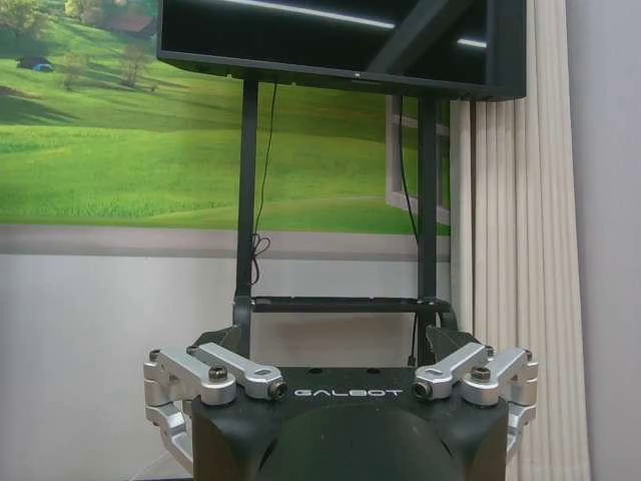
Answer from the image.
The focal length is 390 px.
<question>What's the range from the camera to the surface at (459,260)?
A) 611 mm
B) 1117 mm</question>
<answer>B)</answer>
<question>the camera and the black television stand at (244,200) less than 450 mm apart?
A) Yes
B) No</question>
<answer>B)</answer>
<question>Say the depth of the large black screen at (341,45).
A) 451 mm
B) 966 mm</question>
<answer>B)</answer>
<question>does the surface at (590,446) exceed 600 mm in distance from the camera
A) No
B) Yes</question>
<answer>B)</answer>
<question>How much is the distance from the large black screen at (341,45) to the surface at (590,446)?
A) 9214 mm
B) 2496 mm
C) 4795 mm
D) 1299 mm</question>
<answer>D)</answer>
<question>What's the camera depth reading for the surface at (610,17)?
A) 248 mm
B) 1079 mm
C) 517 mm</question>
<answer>B)</answer>
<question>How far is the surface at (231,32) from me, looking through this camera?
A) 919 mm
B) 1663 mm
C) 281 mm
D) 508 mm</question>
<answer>A)</answer>
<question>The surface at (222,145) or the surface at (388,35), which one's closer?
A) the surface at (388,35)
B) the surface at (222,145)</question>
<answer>A)</answer>
